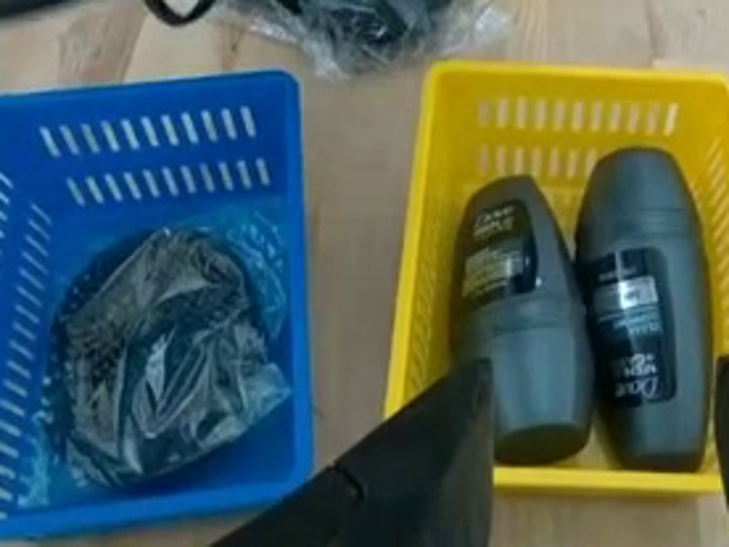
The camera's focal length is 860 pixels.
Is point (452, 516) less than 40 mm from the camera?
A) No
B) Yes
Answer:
A) No
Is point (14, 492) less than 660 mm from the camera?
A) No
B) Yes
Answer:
B) Yes
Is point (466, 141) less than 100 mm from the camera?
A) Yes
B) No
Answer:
B) No
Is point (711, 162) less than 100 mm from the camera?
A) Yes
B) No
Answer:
B) No
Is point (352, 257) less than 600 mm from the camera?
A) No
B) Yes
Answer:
B) Yes
